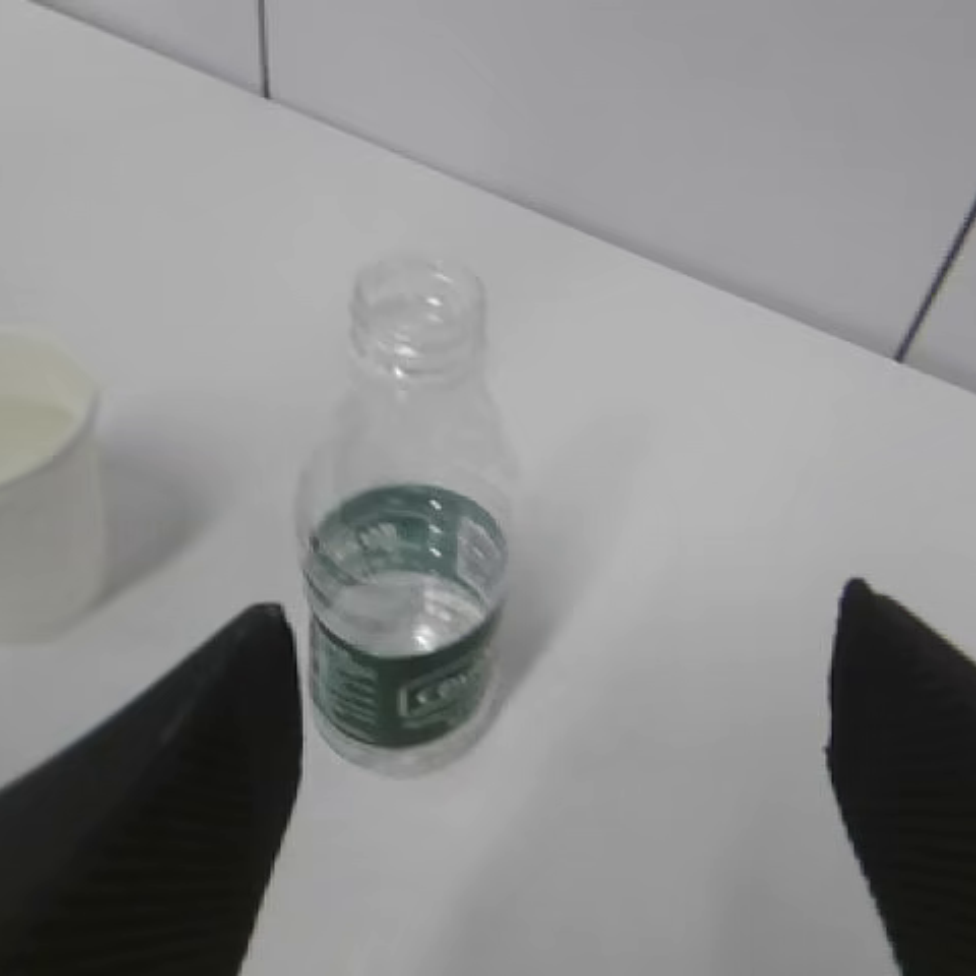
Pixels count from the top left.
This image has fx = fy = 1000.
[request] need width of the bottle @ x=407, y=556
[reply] approximately 55 millimeters
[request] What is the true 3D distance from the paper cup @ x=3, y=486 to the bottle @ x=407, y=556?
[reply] approximately 121 millimeters
